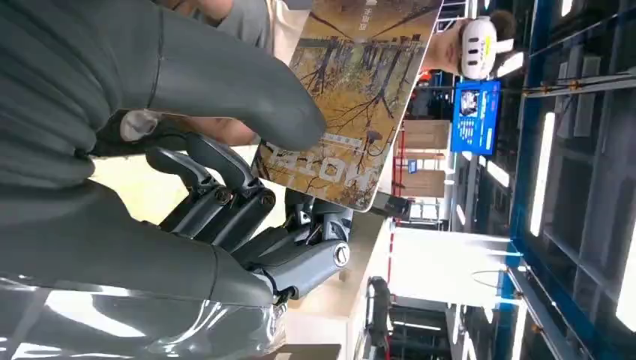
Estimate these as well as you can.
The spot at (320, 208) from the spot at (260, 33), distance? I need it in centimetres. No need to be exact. Estimated: 111cm.
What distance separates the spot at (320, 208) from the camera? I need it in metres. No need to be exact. About 0.13m.
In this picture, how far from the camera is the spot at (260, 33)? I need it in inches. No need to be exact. I'd estimate 43in.
